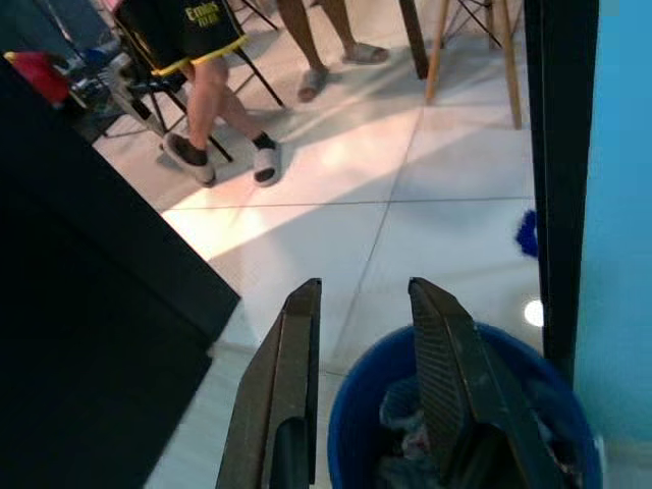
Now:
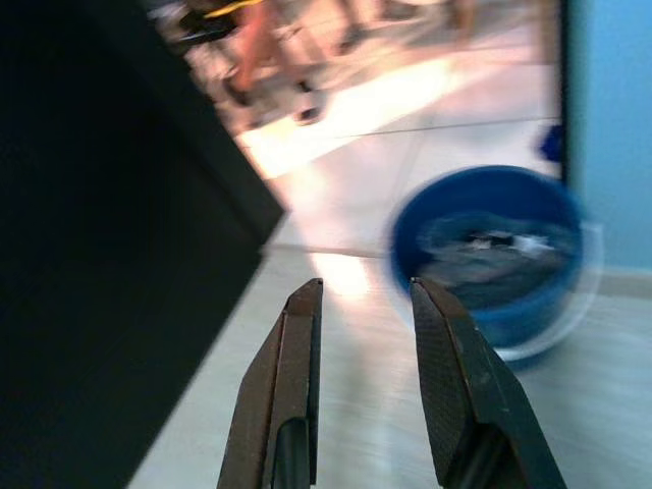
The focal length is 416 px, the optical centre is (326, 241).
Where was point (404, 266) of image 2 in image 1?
[355, 453]
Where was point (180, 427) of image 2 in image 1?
out of view
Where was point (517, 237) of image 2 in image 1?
hidden
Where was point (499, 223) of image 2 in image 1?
hidden
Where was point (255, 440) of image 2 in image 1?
on the gripper
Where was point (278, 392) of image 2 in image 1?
on the gripper
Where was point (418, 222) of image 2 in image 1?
[371, 388]
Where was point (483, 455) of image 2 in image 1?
on the gripper
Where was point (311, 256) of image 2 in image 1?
hidden
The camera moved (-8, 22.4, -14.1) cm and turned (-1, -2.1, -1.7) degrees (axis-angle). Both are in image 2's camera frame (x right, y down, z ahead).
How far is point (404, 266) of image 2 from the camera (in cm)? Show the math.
Match in image 1: (355, 453)
Lens distortion: small
Corrected for the turn = (355, 453) rotated by (1, 2.1, 1.7) degrees = (364, 446)
Disparity in y = 446 − 266 = 180 px
Pixels from centre = 446 − 241 = 205 px
Depth = (focal length × move down − pixels from centre × move ahead) / disparity = (416 × 22.4 − 205 × (-14.1)) / 180 = (9318.4 − (-2890.5)) / 180 = 12208.9 / 180 = 67.8 cm
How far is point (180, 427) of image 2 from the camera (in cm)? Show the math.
Match in image 1: out of view, so can't triangulate
Estimated depth ≈ 95.9 cm
